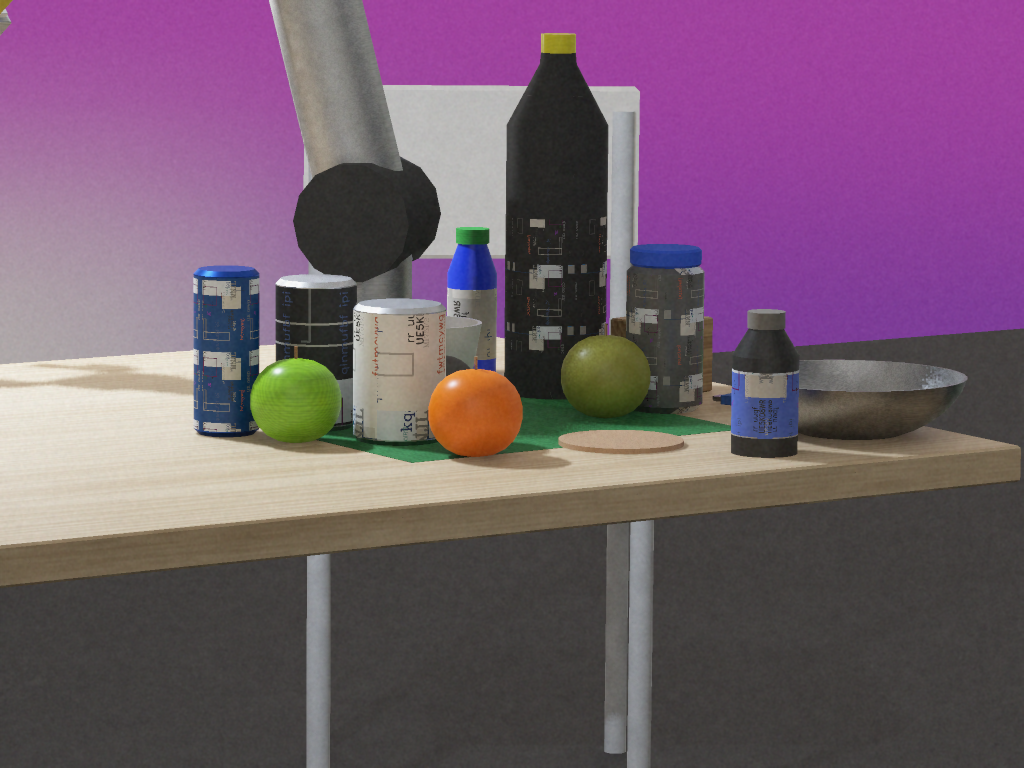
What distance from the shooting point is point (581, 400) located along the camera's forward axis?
11.116 feet

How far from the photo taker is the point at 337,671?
5710 millimetres

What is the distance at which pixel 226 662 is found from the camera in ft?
18.91

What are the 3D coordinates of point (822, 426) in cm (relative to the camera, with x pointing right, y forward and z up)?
(24.9, 328.3, -3.4)

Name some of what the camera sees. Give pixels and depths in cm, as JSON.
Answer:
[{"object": "jar", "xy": [668, 323], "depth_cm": 342.3}, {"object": "bottle", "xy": [554, 221], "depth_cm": 349.6}]

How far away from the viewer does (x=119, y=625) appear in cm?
601.5

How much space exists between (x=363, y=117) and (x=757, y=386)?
1.602 ft

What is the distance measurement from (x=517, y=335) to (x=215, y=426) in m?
0.35

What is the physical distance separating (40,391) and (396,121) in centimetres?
163.6

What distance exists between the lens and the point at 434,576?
6.42 meters

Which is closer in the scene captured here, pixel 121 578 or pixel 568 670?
pixel 568 670

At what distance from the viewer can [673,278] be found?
3.42 meters

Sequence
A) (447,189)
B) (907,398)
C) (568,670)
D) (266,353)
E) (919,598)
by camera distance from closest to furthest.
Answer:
1. (907,398)
2. (266,353)
3. (447,189)
4. (568,670)
5. (919,598)

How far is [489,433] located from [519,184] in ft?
1.30

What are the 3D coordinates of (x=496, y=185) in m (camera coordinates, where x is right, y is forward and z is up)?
(-0.019, 5.134, 0.249)

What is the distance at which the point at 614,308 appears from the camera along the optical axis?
16.905 ft

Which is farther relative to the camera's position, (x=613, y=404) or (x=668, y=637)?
(x=668, y=637)

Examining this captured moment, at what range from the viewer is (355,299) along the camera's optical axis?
333.0 cm
